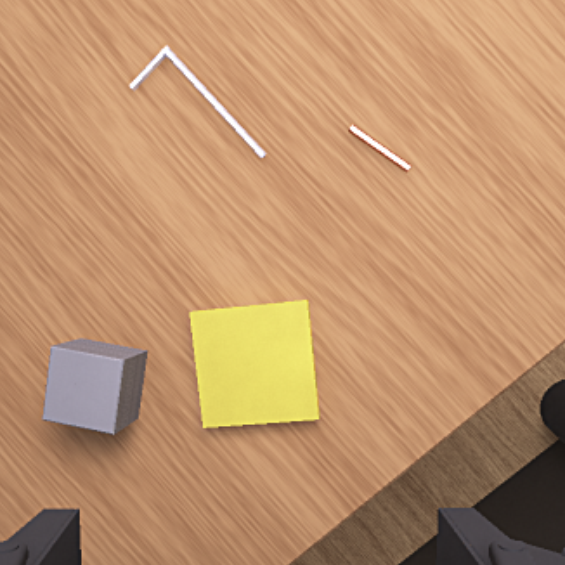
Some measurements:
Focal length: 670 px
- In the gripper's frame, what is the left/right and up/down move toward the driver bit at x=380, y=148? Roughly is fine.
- 3 inches right, then 5 inches up.
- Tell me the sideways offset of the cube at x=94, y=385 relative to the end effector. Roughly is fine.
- 4 inches left.
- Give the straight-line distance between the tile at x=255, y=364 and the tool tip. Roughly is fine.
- 9 inches.
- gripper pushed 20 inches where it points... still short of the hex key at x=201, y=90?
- No.
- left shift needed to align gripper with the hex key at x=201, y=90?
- Yes.
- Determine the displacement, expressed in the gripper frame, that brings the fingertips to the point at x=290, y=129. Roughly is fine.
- 1 inch right, then 5 inches up, then 9 inches forward.
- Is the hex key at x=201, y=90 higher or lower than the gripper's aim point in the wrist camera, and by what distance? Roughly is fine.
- 6 inches up.
